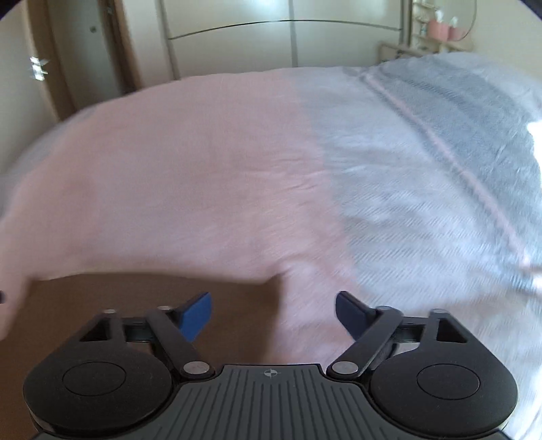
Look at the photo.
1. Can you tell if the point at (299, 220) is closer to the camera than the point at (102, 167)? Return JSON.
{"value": true}
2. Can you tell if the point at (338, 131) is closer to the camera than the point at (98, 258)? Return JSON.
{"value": false}
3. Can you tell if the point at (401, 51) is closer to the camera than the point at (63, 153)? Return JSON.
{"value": false}
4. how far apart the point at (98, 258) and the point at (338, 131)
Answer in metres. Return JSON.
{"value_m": 0.408}
